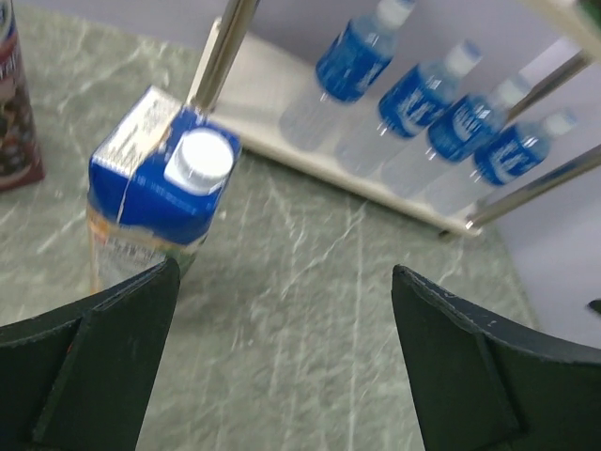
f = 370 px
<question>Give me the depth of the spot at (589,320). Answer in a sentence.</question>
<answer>The spot at (589,320) lies at roughly 65.6cm from the camera.</answer>
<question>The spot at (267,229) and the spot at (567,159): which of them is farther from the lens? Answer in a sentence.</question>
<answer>Depth comparison of the spot at (267,229) and the spot at (567,159): the farther is the spot at (567,159).</answer>
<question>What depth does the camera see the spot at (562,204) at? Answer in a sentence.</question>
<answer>In this image, the depth of the spot at (562,204) is roughly 69.9cm.</answer>
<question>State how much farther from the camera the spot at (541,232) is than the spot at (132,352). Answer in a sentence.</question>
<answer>The depth of the spot at (541,232) exceeds that of the spot at (132,352) by 62.0cm.</answer>
